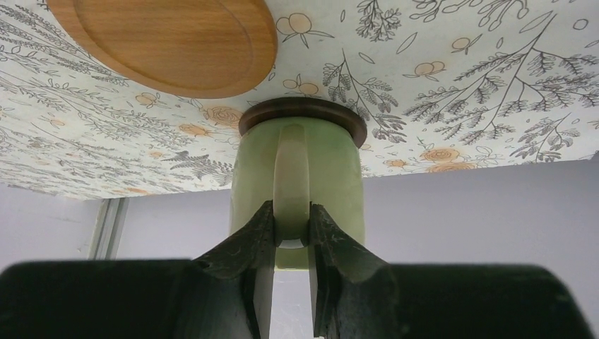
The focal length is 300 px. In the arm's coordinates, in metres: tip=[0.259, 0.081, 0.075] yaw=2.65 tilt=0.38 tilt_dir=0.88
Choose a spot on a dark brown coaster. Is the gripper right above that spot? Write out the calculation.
Dark brown coaster: at (283, 107)
Going straight down, the gripper lands at: (307, 90)
Offset right in the image ~ -0.014 m
Offset up in the image ~ -0.011 m
Image right, in the arm's axes = (cos(yaw), sin(yaw)) = (cos(2.65), sin(2.65)) = (-0.882, 0.472)
Image up, in the arm's axes = (-sin(yaw), cos(yaw)) = (-0.472, -0.882)
Move = offset right * image right + offset up * image up = -0.014 * (-0.882, 0.472) + (-0.011) * (-0.472, -0.882) = (0.018, 0.003) m
New position = tip + move = (0.259, 0.081) + (0.018, 0.003) = (0.277, 0.084) m
Length of the move = sqrt(0.018**2 + 0.003**2) = 0.018 m
Lined up (within 0.02 m)? 0.018 < 0.02, so yes
